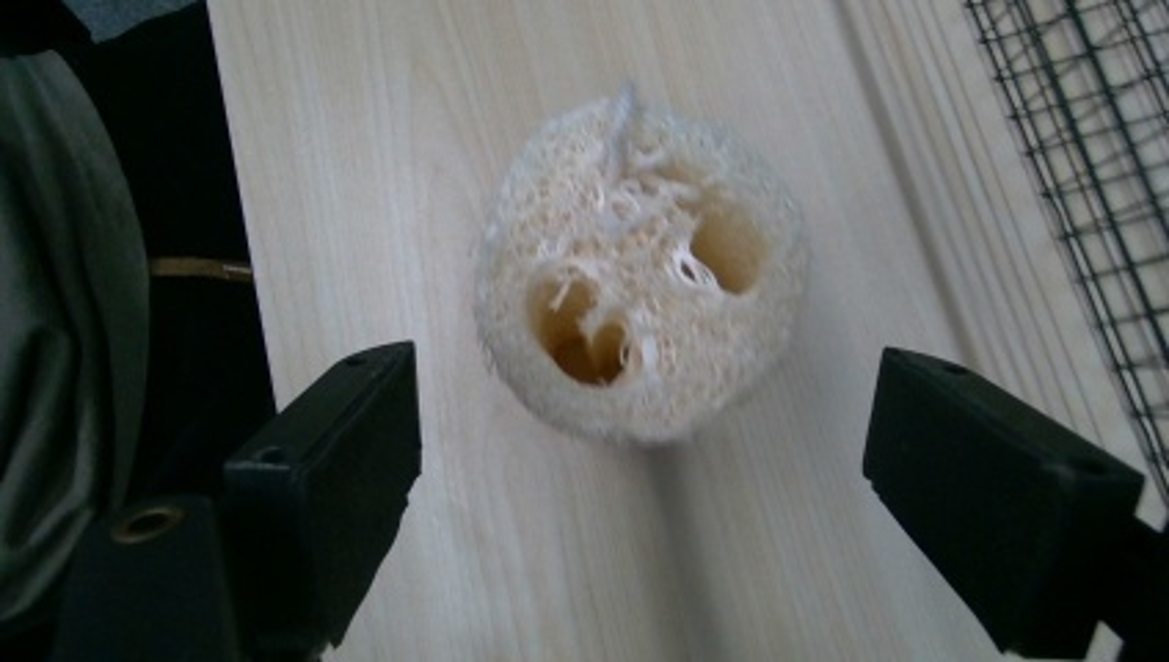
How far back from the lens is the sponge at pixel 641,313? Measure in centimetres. 10.6
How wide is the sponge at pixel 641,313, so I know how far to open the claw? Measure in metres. 0.058
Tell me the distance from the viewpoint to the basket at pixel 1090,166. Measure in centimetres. 17.8
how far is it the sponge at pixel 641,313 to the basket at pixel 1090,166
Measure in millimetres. 166
